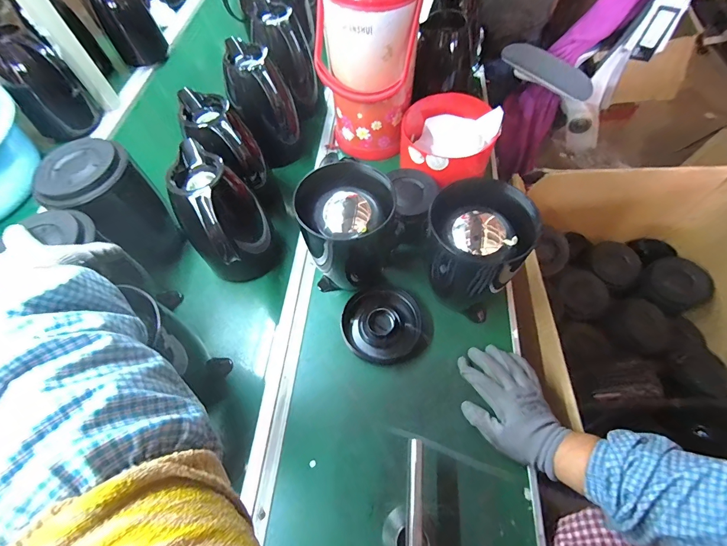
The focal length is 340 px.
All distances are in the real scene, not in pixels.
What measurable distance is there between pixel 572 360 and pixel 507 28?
954 mm

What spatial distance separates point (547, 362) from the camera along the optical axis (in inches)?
21.68

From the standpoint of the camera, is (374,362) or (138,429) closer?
(138,429)

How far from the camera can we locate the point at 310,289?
1.876ft

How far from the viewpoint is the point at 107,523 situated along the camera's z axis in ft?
0.541

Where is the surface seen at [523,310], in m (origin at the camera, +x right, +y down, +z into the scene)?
(0.289, 0.067, 0.610)

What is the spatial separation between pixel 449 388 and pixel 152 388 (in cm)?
38.6

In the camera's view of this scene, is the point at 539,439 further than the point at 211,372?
No

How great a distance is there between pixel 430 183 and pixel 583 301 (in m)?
0.519

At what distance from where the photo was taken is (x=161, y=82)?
103.5 centimetres

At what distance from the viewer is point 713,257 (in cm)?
85.1

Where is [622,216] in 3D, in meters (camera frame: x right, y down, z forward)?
(0.676, -0.147, 0.883)

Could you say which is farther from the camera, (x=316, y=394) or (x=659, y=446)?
(x=316, y=394)

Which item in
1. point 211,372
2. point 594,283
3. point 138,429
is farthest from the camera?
point 594,283

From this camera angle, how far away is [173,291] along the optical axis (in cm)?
58.9

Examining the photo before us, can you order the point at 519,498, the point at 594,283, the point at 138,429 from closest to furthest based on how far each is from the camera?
the point at 138,429
the point at 519,498
the point at 594,283

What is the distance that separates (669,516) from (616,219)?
804 millimetres

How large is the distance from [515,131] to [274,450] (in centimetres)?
108.6

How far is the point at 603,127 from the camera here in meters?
1.814

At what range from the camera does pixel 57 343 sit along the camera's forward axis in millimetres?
229

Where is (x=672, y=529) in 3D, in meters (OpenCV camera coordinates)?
(0.274, 0.227, 0.300)

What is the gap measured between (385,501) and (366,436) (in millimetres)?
79

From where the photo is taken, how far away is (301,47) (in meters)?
0.670
